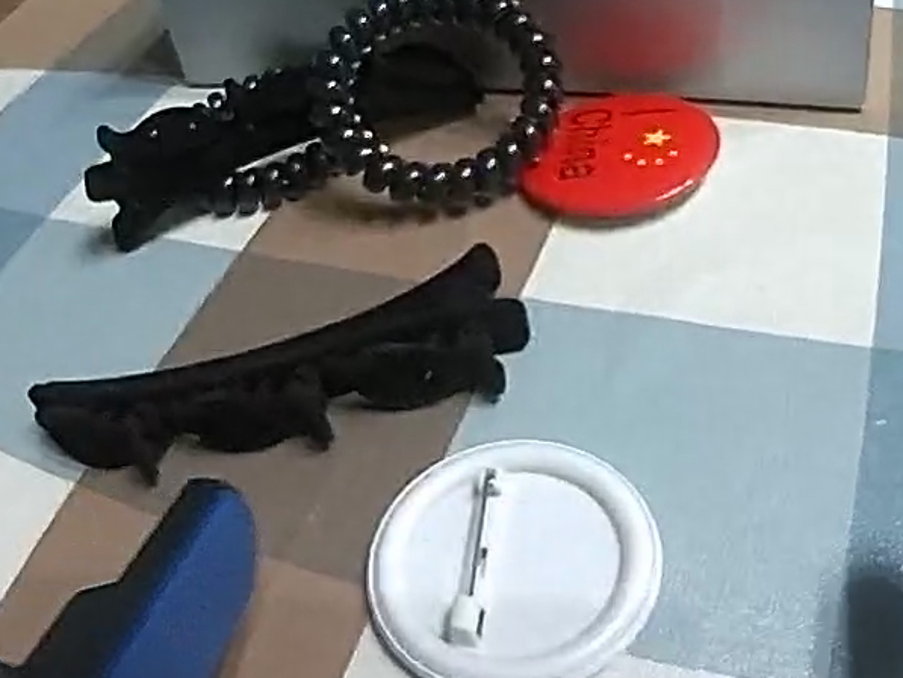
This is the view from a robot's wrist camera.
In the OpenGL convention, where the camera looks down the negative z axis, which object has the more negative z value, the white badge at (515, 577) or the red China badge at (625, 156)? the red China badge
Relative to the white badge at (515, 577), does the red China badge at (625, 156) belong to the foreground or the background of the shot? the background
